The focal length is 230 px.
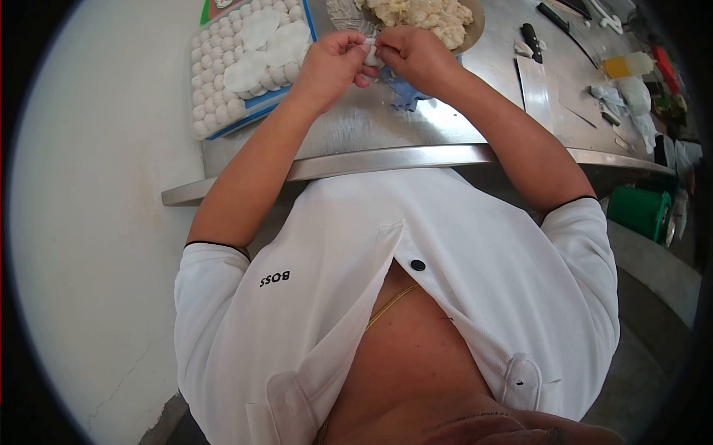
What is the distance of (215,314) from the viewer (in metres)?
0.162

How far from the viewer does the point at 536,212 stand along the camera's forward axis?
233mm

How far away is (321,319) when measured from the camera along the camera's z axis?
0.444 feet

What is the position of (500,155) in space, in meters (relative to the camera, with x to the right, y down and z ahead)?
(0.177, -0.074, 0.242)

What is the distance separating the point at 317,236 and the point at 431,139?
0.327 metres

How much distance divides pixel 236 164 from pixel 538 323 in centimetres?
33.2

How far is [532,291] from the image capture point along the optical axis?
5.17 inches

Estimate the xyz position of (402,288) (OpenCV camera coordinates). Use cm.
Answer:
(3.2, 5.6, 16.3)

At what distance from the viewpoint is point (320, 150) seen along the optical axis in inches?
17.46

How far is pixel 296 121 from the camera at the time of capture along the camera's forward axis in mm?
231

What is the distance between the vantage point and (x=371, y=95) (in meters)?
0.408

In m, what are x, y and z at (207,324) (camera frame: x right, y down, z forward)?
(-0.139, 0.100, 0.155)

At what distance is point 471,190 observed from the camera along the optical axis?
0.245 m

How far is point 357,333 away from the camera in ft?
0.407
